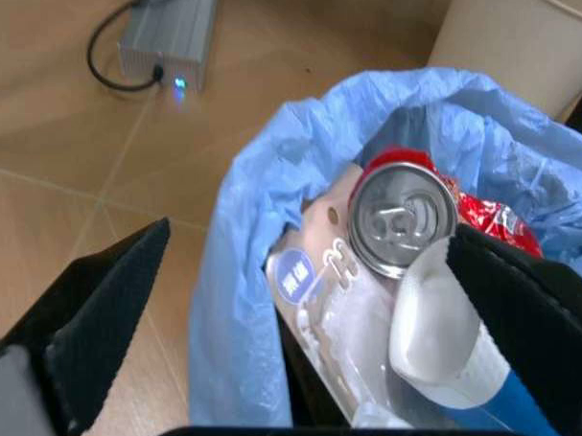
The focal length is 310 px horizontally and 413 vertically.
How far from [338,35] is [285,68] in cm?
18.9

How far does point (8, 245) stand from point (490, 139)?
0.48 meters

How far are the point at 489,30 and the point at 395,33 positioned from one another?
0.42 m

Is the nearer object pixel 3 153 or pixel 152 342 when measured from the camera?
pixel 152 342

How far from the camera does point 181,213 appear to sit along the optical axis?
16.23 inches

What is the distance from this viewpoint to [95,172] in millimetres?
413

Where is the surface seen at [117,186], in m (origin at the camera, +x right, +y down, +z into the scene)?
(-0.236, -0.032, 0.410)

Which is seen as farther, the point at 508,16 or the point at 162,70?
the point at 162,70

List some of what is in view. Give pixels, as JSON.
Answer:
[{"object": "red can", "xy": [401, 220]}, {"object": "bag", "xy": [238, 307]}]

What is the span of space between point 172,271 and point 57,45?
1.297 ft

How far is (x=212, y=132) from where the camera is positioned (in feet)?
1.62

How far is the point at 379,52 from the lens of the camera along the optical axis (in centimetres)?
72.9

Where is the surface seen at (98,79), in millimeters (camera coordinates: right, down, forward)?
(-291, -157, 455)

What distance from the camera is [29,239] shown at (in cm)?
35.3

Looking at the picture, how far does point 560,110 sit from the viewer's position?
43.7cm

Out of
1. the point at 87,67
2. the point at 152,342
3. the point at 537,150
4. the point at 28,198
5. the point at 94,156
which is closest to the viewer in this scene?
the point at 537,150

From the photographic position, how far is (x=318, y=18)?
74.4 cm

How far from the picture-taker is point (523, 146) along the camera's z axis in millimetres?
203
